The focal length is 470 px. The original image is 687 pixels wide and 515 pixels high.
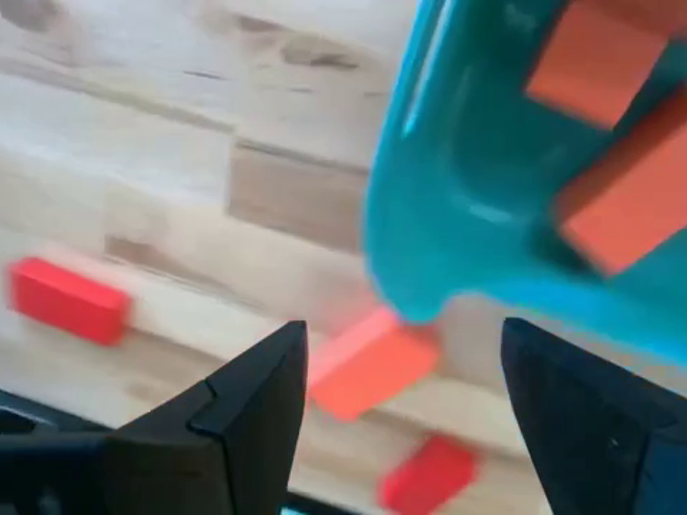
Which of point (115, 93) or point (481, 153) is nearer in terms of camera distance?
point (481, 153)

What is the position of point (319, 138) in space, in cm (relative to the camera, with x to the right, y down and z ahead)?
(-1.0, -5.1, 19.9)

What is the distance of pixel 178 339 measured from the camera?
0.270 meters

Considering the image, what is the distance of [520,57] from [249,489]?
0.543 ft

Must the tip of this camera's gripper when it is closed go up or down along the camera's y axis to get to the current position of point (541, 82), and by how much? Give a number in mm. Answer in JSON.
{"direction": "up", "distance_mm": 74}

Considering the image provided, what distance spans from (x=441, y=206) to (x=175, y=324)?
165mm

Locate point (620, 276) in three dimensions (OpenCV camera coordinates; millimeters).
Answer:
(119, 8, 193)

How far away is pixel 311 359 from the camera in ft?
0.834

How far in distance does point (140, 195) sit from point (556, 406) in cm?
21.3

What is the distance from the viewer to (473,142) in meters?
0.184

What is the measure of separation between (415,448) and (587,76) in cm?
21.4

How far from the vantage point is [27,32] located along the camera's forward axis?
0.207 m

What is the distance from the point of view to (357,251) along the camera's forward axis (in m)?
0.219

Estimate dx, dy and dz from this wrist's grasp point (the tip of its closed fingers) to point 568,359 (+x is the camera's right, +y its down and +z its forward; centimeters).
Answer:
(2.4, -0.1, -2.9)

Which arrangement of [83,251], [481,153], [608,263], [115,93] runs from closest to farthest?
[608,263] → [481,153] → [115,93] → [83,251]

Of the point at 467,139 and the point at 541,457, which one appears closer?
the point at 541,457

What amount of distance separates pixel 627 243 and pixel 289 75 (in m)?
0.144

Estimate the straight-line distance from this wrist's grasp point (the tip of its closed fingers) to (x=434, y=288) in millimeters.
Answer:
44

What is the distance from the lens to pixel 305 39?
0.600 ft

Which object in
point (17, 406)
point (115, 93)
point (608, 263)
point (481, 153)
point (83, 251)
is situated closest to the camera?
point (608, 263)

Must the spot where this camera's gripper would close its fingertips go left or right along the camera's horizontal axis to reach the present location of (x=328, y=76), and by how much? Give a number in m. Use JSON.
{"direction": "left", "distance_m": 0.021}

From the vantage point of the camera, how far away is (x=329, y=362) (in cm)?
22.4

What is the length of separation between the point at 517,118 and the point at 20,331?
1.021ft

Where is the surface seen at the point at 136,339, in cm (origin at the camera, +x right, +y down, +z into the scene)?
(-12.1, 4.9, 27.8)

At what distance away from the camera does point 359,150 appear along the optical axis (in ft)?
0.649

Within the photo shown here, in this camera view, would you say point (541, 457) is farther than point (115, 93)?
No

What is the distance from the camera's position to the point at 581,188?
0.169 metres
